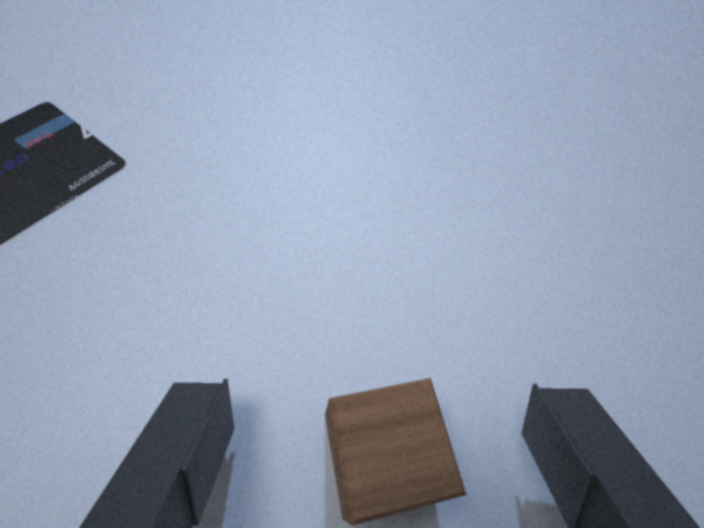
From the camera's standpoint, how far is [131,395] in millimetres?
117

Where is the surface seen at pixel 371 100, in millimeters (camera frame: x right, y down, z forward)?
(10, -81, 195)

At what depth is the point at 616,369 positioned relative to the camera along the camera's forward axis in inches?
5.40

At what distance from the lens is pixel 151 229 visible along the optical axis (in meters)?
0.15

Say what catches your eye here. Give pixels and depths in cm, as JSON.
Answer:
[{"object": "cube", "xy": [391, 451], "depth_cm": 9.2}]

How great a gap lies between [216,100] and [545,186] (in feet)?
0.51

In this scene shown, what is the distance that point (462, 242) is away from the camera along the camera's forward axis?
158mm

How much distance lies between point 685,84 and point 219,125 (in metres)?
0.27

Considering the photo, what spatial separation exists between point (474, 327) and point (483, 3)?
0.746 ft

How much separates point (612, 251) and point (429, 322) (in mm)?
88

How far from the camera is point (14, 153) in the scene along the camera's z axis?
0.15 metres

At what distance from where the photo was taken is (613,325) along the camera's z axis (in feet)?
0.48

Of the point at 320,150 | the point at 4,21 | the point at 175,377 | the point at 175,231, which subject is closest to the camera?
the point at 175,377

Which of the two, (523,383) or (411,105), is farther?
(411,105)

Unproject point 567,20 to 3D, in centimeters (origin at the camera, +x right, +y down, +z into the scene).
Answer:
(14.0, -15.9, 25.6)

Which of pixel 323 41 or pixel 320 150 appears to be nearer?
pixel 320 150

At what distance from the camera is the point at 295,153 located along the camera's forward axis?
17.2 cm

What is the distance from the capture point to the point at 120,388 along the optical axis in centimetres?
11.7
